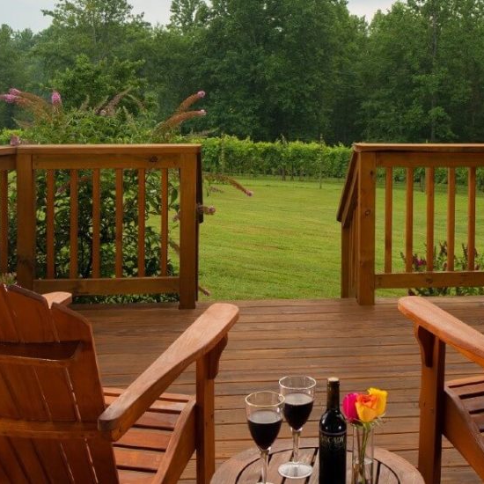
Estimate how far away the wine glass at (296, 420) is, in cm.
208.2
